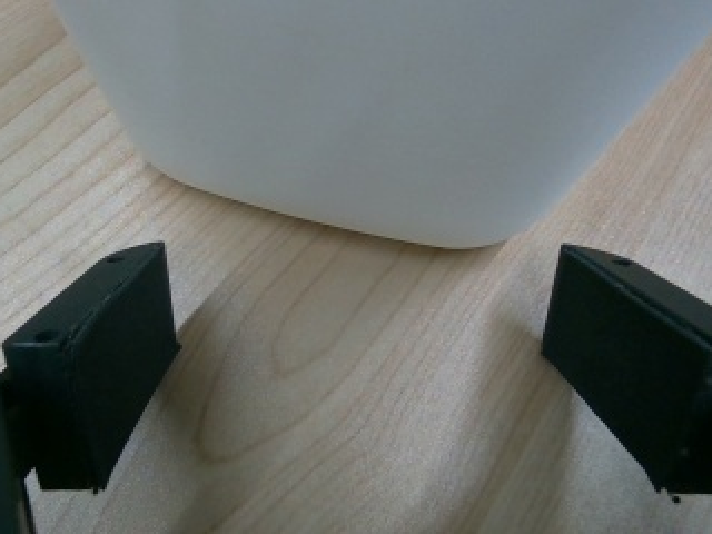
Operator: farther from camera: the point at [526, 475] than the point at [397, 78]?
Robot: yep
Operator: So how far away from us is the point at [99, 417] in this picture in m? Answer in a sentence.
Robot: The distance from the camera to the point at [99, 417] is 0.063 metres.
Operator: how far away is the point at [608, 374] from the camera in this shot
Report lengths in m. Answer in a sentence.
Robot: From the look of it, the point at [608, 374] is 0.078 metres from the camera.
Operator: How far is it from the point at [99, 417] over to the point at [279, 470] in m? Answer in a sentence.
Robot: The distance of the point at [99, 417] from the point at [279, 470] is about 0.038 metres.
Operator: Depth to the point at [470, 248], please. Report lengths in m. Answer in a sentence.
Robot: From the look of it, the point at [470, 248] is 0.109 metres from the camera.
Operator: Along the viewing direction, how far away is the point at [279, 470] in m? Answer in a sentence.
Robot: The point at [279, 470] appears at a camera distance of 0.090 metres.
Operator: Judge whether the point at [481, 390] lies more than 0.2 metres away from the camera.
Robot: nope
